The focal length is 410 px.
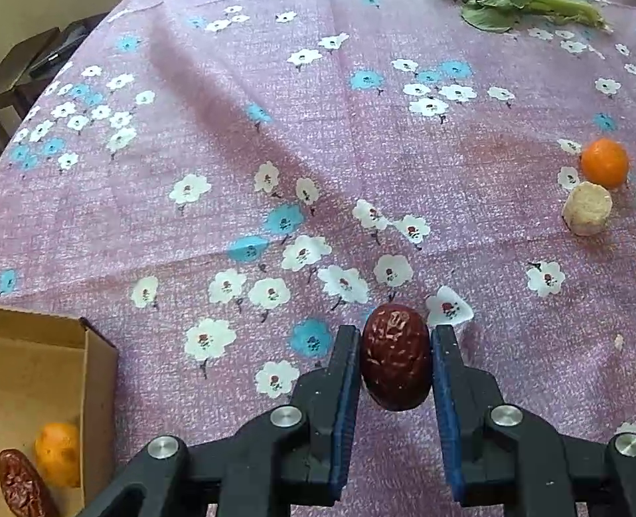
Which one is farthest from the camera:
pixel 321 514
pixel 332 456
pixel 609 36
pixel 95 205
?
pixel 609 36

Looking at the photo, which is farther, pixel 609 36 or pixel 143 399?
pixel 609 36

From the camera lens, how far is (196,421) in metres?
0.18

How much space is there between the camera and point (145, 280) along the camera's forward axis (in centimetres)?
22.4

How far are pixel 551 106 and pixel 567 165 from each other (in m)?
0.07

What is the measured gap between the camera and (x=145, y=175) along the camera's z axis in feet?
0.87

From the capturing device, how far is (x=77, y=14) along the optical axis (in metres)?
1.07

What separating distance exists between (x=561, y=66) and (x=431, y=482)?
34.6 cm

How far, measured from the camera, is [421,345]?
0.371 feet

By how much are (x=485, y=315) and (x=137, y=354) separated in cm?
18.6

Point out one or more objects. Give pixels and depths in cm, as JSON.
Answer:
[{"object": "dark red date", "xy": [396, 365], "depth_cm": 11.1}, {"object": "purple flowered tablecloth", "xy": [332, 129], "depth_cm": 26.8}]

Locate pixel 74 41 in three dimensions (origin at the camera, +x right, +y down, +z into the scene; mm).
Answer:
(-774, -613, 942)

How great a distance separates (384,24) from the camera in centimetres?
33.2

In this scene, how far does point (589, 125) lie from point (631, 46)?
0.646 feet

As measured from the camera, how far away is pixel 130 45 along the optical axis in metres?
0.36

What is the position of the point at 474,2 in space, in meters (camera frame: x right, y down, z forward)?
(0.149, -0.261, 0.333)

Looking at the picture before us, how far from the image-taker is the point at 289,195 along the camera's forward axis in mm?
233
